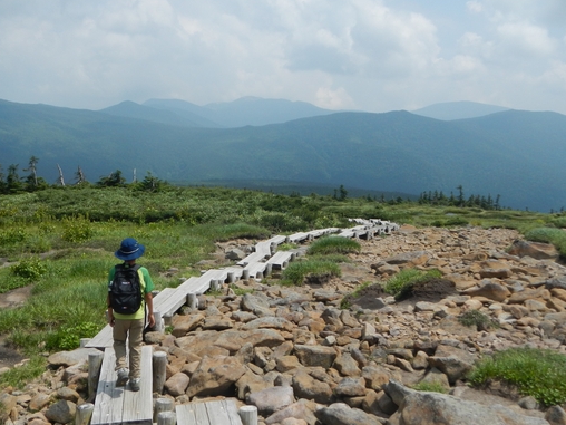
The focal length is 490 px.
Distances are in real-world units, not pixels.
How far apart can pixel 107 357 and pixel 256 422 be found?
8.93 ft

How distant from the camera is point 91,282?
1160 cm

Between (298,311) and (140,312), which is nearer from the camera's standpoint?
(140,312)

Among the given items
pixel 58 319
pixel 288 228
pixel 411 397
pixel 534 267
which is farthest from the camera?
pixel 288 228

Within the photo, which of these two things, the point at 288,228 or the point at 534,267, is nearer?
the point at 534,267

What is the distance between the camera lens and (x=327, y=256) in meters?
15.8

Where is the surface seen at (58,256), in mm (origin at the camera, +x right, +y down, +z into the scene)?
(-7536, 1461, 16779)

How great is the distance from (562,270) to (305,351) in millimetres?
8181

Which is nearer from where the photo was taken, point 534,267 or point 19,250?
point 534,267

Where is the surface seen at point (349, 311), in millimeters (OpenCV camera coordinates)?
(1245, 1856, 9202)

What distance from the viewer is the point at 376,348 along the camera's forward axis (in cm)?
732

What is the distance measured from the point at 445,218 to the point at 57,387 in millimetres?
27359

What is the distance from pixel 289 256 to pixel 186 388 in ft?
31.1

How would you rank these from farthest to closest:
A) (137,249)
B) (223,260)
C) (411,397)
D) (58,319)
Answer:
(223,260) → (58,319) → (137,249) → (411,397)

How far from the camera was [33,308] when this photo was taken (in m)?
9.47

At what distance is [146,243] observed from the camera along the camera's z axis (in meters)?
18.1

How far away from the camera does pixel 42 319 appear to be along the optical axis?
29.5 ft

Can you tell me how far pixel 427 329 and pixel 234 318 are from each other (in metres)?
3.43

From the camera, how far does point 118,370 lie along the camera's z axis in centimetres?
606

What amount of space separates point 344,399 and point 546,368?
2506mm

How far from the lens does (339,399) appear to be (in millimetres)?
6050

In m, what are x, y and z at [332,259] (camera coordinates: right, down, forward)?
(1.54, 1.45, 15.19)

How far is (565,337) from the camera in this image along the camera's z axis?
7.30m
